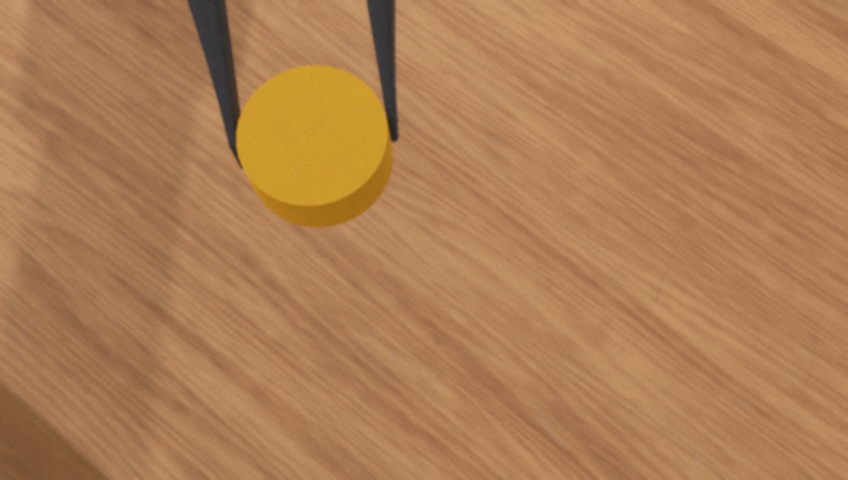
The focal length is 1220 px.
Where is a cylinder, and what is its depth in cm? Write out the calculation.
Location: (315, 145)
Endpoints: (286, 71), (346, 221)
Apparent span = √((346 - 286)² + (221 - 71)²) = 162 px
Physical span ≈ 5.0 cm
Distance = focal length · physical span / apparent span = 1220 · 5.0 / 162 = 37.7 cm
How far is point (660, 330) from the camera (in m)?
0.58
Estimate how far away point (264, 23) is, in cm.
65.4
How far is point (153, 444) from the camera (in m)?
0.56
